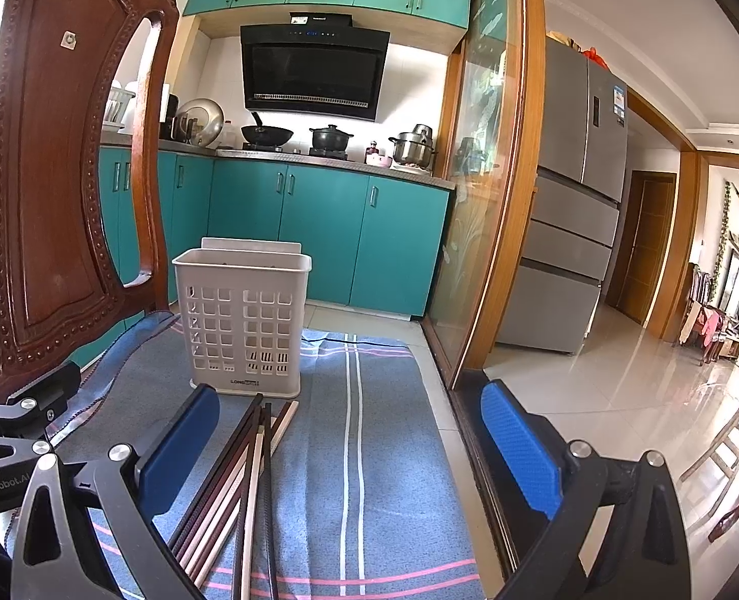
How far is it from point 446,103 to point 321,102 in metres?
0.81

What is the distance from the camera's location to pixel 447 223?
1.59 metres

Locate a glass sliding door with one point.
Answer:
(484, 195)

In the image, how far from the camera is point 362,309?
5.576 ft

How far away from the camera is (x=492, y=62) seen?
1043 mm

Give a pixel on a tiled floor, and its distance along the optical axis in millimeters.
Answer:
[611, 388], 1357 millimeters

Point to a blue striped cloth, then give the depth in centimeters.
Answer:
(382, 449), 27.9 centimeters

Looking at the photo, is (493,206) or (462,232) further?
(462,232)

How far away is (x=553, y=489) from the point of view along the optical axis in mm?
58

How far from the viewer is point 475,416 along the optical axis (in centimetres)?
100.6

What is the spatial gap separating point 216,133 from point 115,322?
153.9 cm

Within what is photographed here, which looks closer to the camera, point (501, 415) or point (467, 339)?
point (501, 415)

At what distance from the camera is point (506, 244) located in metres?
1.14

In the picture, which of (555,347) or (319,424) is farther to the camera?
(555,347)

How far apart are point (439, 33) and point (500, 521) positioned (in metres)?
2.31

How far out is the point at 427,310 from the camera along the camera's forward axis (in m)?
1.70

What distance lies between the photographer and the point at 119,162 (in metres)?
0.70

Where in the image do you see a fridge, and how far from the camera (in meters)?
[575, 195], 1.331 meters

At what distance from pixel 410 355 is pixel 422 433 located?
0.17 meters

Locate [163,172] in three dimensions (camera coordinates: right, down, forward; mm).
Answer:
(-822, -514, 983)

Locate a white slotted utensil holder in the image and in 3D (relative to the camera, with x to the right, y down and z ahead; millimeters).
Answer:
[242,322], at (-126, 22, 293)

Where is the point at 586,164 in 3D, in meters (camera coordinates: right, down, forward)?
(1.181, -0.718, 1.268)
